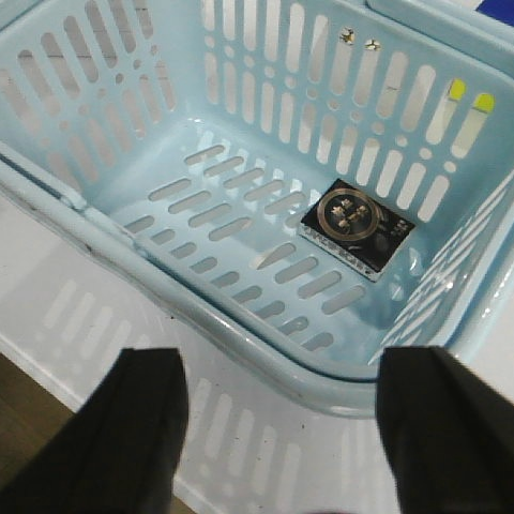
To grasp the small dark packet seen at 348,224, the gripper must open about 7.1 cm.
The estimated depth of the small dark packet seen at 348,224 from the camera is 40.9 cm.
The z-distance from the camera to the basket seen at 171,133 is 47.4 cm.
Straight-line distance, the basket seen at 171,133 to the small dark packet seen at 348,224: 18.3 cm.
